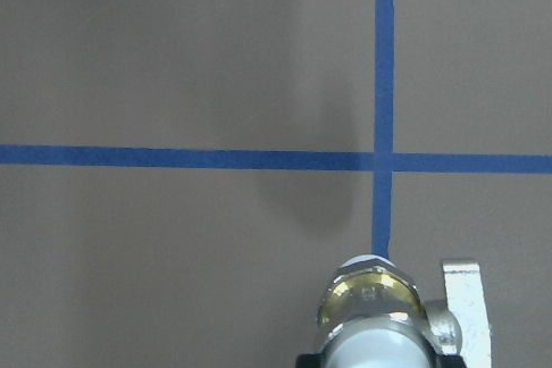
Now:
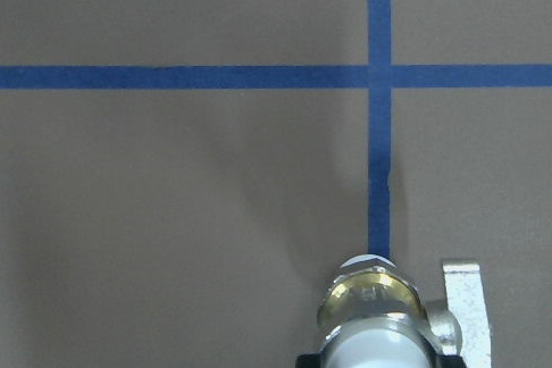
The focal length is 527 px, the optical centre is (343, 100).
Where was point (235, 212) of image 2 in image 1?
[260, 272]
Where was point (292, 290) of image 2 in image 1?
[305, 339]
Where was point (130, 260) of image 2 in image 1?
[168, 311]
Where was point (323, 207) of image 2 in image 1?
[333, 269]
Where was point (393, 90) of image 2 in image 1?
[394, 173]
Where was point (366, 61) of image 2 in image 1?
[372, 150]
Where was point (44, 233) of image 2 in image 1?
[97, 287]
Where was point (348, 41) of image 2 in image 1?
[358, 133]
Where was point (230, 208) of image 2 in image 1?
[255, 268]
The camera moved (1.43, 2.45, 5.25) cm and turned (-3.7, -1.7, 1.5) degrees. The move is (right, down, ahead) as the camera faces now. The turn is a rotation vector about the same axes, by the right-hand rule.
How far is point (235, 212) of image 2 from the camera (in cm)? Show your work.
Match in image 1: (260, 272)
Lens distortion: small
Without the rotation = (260, 272) rotated by (3.7, 1.7, -1.5) degrees = (281, 236)
Disparity in x = 281 - 235 = 46 px
Pixels from centre = 281 - 343 = -62 px
Depth = (focal length · move right - pixels from centre · move ahead) / disparity = (527 · 1.43 - (-62) · 5.25) / 46 = (753.61 - (-325.5)) / 46 = 1079.11 / 46 = 23.5 cm
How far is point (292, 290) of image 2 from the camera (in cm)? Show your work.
Match in image 1: (305, 339)
Lens distortion: small
Without the rotation = (305, 339) rotated by (3.7, 1.7, -1.5) degrees = (327, 299)
Disparity in x = 327 - 292 = 35 px
Pixels from centre = 327 - 343 = -16 px
Depth = (focal length · move right - pixels from centre · move ahead) / disparity = (527 · 1.43 - (-16) · 5.25) / 35 = (753.61 - (-84)) / 35 = 837.61 / 35 = 23.9 cm
